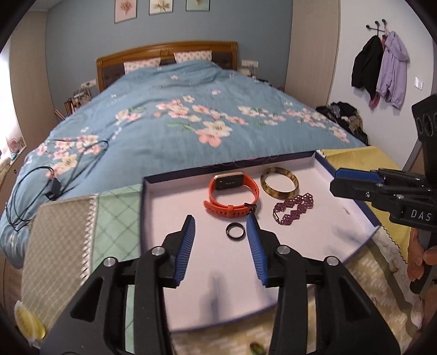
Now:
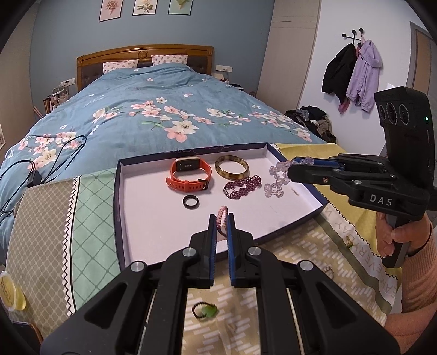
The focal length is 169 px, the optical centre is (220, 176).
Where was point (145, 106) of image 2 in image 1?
[171, 106]
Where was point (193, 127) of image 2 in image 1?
[227, 129]
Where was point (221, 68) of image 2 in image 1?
[247, 63]
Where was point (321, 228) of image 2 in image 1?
[371, 254]
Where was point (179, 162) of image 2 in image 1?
[219, 179]
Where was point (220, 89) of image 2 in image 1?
[250, 85]
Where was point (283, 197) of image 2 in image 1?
[335, 219]
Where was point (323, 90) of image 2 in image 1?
[352, 84]
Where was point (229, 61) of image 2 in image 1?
[254, 57]
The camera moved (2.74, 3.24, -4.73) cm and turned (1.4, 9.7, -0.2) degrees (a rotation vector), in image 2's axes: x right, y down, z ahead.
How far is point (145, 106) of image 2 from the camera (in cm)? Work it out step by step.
In image 1: (171, 106)
Lens distortion: too large to triangulate
Estimated depth ≈ 63.4 cm
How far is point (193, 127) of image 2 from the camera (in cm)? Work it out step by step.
In image 1: (227, 129)
Lens distortion: small
With the camera's turn undone = (227, 129) rotated by (-1.4, -9.7, 0.2) degrees = (198, 133)
Shift in y = 133 - 127 = 6 px, too small to triangulate
Estimated depth ≈ 57.5 cm
